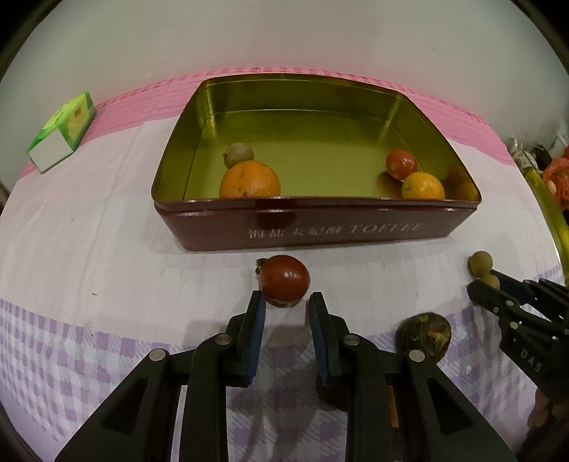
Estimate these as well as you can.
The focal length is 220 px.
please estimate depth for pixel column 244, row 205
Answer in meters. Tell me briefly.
Pixel column 244, row 205 is at a depth of 0.104 m.
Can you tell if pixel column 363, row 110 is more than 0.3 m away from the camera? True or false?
False
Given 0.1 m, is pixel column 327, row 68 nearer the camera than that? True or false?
False
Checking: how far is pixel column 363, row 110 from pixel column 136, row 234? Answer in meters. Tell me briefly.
The estimated distance from pixel column 136, row 234 to pixel column 363, row 110 is 0.277 m.
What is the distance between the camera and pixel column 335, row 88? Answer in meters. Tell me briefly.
From where the picture was taken, pixel column 335, row 88 is about 0.201 m away.
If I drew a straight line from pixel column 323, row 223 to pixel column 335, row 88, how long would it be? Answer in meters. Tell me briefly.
Taking depth into account, pixel column 323, row 223 and pixel column 335, row 88 are 0.184 m apart.
